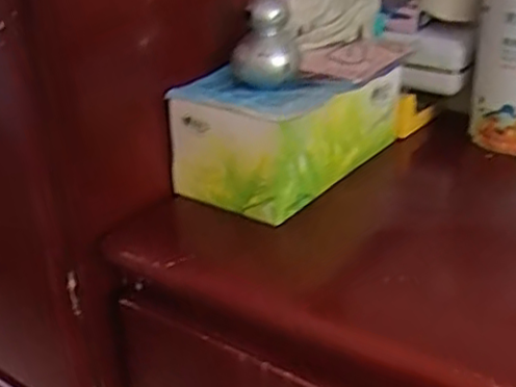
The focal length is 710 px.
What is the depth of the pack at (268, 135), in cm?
71.6
